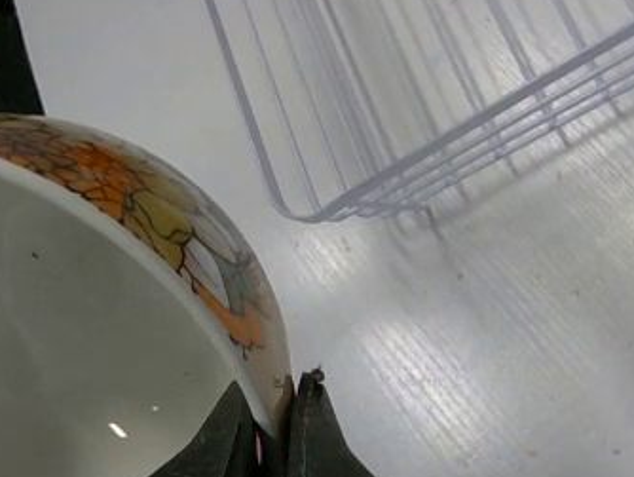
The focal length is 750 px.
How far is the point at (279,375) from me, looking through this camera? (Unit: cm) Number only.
12.7
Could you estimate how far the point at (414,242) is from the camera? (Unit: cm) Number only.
44.1
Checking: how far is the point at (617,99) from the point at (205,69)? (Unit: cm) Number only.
28.3
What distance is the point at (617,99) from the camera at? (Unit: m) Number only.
0.397
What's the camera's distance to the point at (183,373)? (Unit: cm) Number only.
18.1
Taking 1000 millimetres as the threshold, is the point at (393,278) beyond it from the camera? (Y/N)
N
